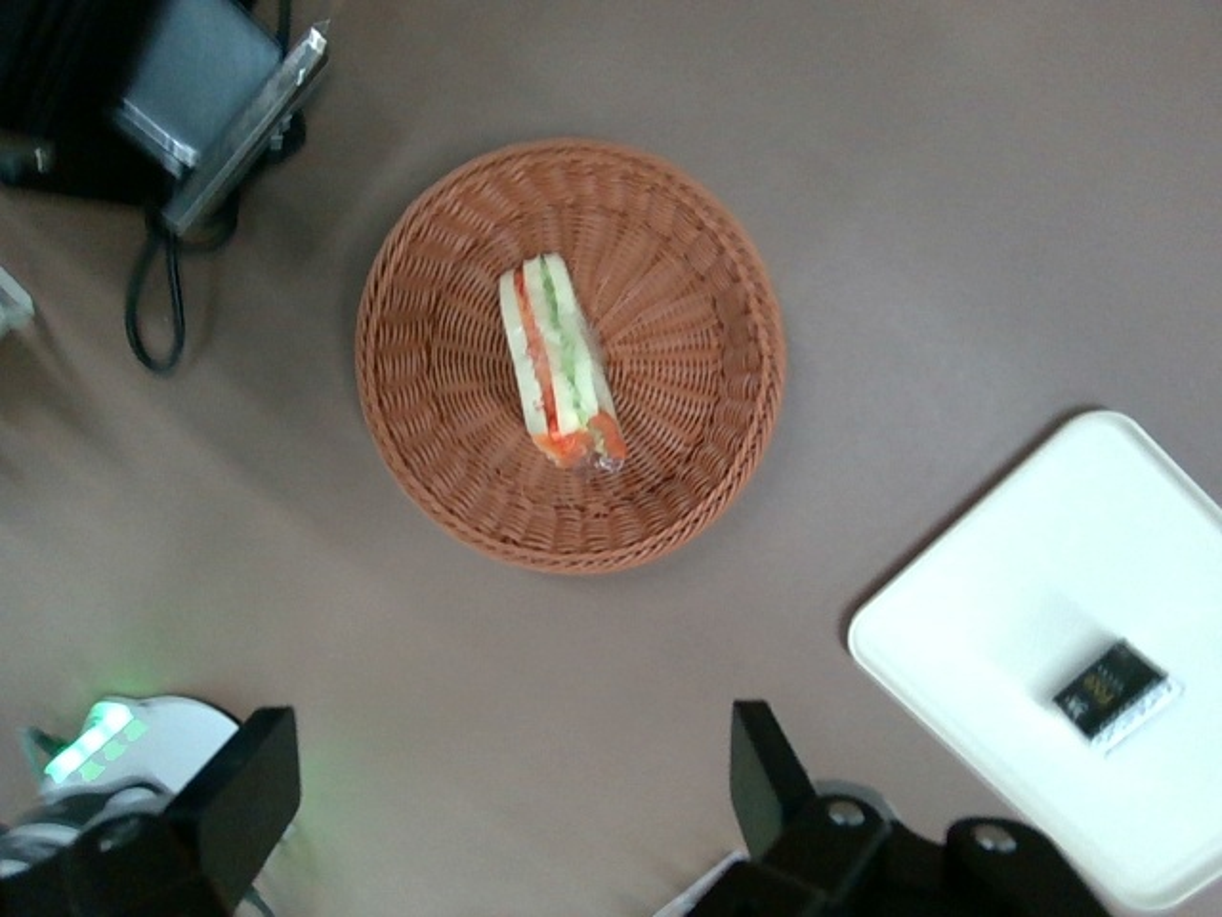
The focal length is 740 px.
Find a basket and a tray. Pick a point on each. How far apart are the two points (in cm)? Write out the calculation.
Basket: pixel (707, 325), depth ≈ 53.2 cm
Tray: pixel (993, 633), depth ≈ 57.6 cm
Offset across the image ≈ 32.6 cm
Depth offset = 57.6 - 53.2 = 4.4 cm
Straight-line distance = sqrt(offset across the image^2 + depth offset^2) = sqrt(32.6^2 + 4.4^2) = 32.9 cm
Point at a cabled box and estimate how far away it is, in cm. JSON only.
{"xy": [201, 86], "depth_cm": 47.4}
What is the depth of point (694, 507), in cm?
52.2
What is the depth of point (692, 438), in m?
0.551
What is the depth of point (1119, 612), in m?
0.563
